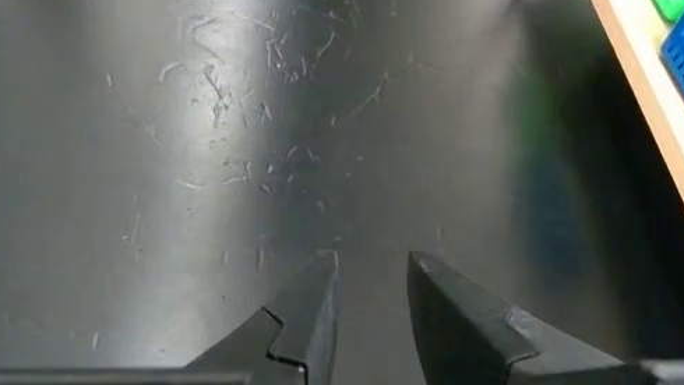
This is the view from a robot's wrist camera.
Point (254,292) is at a depth of 201 millimeters.
The segment joining point (683,66) and point (605,115) has a length of 56 millimeters.
In the comparison between point (570,32) and point (683,66), the closer to the camera is point (683,66).
Relative to the camera, point (397,204) sits at a depth of 242 millimeters.
Point (3,27) lies at roughly 244 millimeters from the camera.
In terms of distance to the camera, between point (605,115) and point (483,317) the larger belongs to point (605,115).
